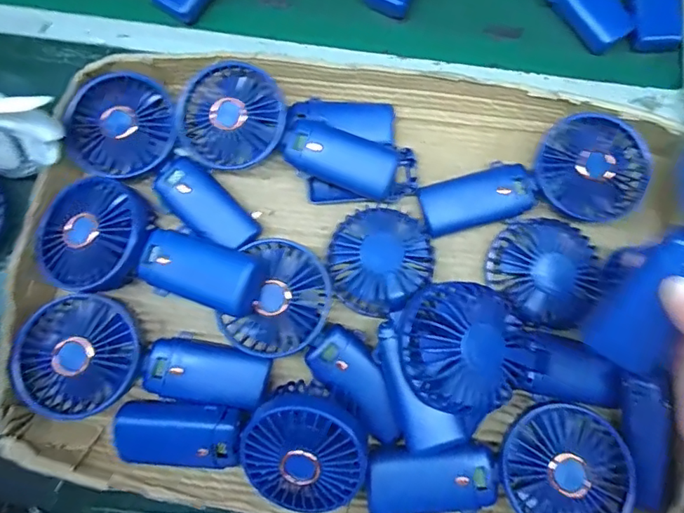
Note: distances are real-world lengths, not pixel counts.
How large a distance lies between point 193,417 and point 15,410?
129mm

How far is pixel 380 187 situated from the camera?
413 mm

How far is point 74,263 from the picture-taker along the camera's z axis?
1.306 ft

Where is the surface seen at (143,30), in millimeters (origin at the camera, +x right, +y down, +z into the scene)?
(-193, -221, 476)

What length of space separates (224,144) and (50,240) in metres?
0.150

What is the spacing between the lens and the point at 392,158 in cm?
41.1

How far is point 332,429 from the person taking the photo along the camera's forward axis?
364 millimetres

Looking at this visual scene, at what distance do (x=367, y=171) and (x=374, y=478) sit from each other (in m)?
0.229

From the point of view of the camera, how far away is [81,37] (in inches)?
17.93

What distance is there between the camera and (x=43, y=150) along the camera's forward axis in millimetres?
385

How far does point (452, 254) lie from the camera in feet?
1.431

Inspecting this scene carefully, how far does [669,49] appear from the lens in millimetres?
444

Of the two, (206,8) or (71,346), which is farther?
(206,8)

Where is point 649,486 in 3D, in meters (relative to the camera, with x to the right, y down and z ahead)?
(0.218, 0.158, 0.379)

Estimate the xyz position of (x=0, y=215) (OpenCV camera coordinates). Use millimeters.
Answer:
(-280, -37, 431)

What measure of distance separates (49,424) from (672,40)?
2.026ft

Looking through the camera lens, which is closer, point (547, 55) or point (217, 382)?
point (217, 382)

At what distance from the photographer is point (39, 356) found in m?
0.407

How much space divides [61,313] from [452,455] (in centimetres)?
31.3

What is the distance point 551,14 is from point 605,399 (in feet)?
1.159

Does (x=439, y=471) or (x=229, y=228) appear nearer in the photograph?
(x=439, y=471)
